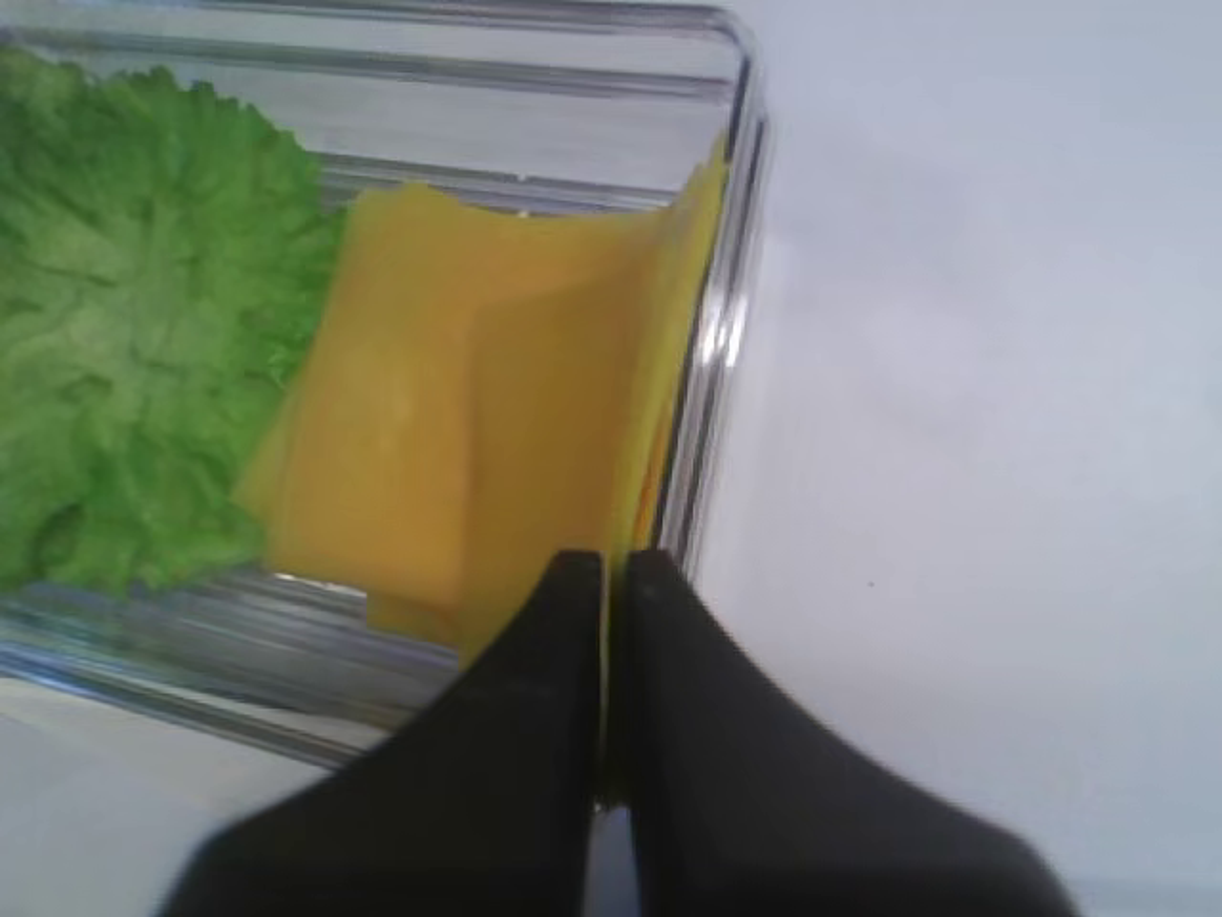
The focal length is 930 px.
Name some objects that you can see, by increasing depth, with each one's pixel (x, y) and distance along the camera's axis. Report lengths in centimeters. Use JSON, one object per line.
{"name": "green lettuce", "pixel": [168, 251], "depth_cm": 21.4}
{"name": "clear plastic tray", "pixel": [543, 107], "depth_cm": 22.9}

